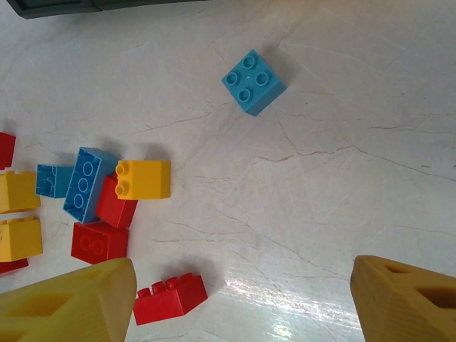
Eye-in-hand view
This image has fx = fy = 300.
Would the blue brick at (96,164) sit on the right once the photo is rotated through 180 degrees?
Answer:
yes
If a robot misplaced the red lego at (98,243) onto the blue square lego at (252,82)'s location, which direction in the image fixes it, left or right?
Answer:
left
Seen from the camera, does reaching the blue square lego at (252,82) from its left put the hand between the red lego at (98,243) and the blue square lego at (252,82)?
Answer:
yes
